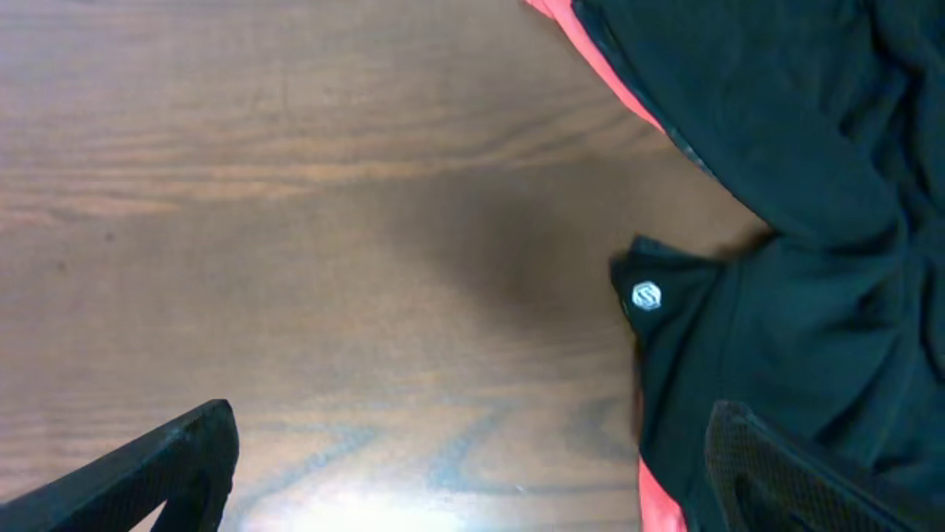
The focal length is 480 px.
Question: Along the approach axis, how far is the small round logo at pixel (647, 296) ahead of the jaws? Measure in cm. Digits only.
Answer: 21.4

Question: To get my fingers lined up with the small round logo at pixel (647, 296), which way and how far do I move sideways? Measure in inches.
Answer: right by 4.7

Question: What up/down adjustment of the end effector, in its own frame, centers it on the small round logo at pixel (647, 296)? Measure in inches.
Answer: down by 3.3

